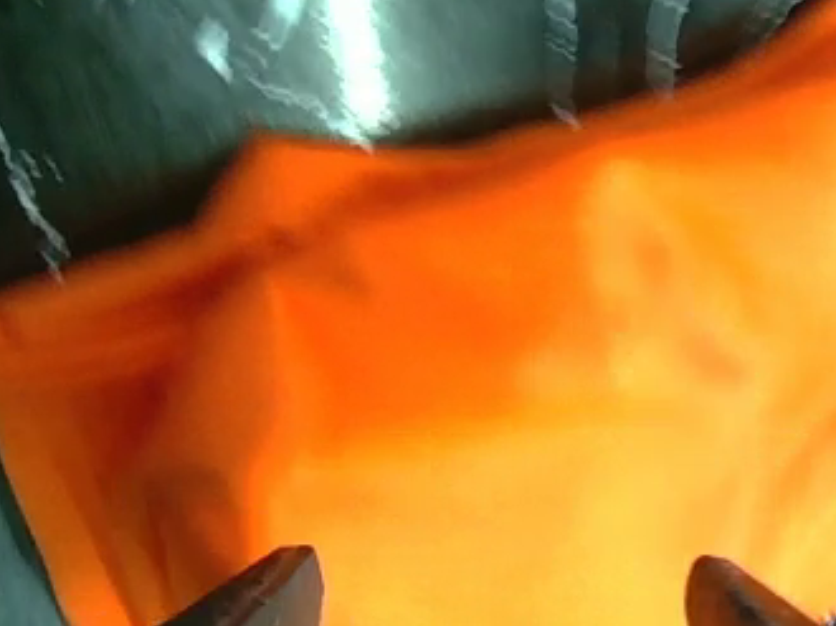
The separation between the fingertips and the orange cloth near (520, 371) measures 3.5 centimetres.
